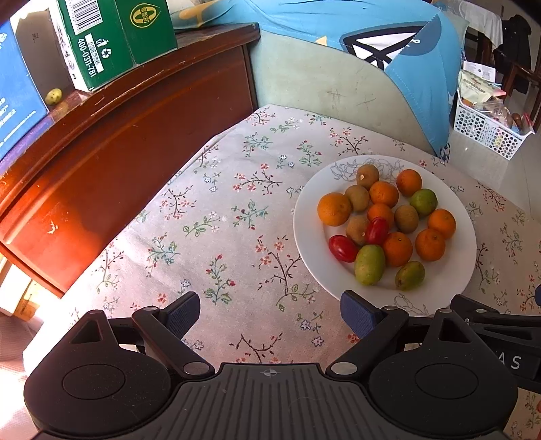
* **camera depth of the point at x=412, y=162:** 29.0 centimeters
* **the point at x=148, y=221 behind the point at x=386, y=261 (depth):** 8.4 centimeters
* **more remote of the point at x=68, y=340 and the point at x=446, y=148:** The point at x=446, y=148
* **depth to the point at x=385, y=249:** 21.0 centimeters
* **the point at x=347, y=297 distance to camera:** 12.9 centimeters
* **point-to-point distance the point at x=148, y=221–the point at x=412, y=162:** 35.4 centimeters
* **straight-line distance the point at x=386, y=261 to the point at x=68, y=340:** 23.0 centimeters
